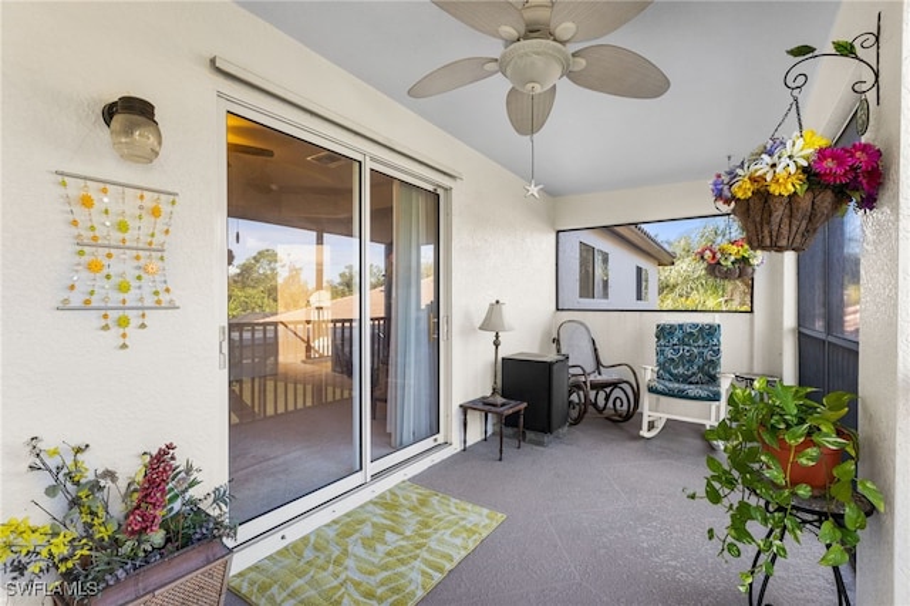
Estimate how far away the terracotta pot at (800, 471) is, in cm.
118.9
